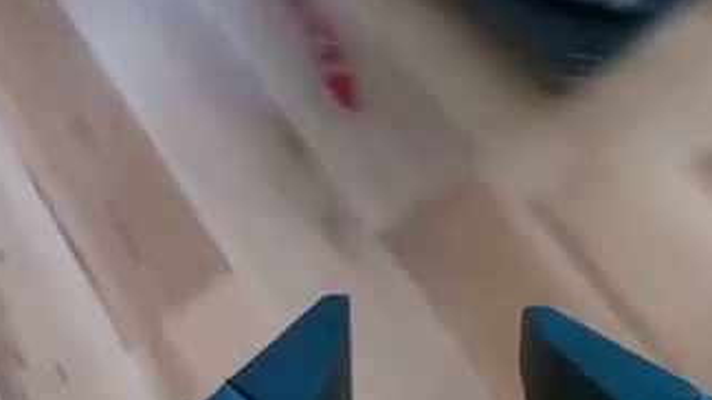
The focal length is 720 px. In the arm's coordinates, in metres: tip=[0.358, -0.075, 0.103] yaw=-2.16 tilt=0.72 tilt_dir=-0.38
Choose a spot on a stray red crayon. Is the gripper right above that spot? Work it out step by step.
Stray red crayon: at (337, 75)
Where the gripper would land: (489, 397)
Gap right in the image ≈ -0.048 m
Gap up in the image ≈ 0.110 m
Image right, in the arm's axes = (cos(yaw), sin(yaw)) = (cos(-2.16), sin(-2.16)) = (-0.556, -0.831)
Image up, in the arm's axes = (-sin(yaw), cos(yaw)) = (0.831, -0.556)
Move = gap right × image right + gap up × image up = -0.048 × (-0.556, -0.831) + 0.110 × (0.831, -0.556) = (0.118, -0.021) m
Goal = tip + move = (0.358, -0.075) + (0.118, -0.021) = (0.476, -0.096) m
Length of the move = √(0.118² + (-0.021)²) = 0.120 m
Lined up (within 0.02 m)? 0.120 ≥ 0.02, so no
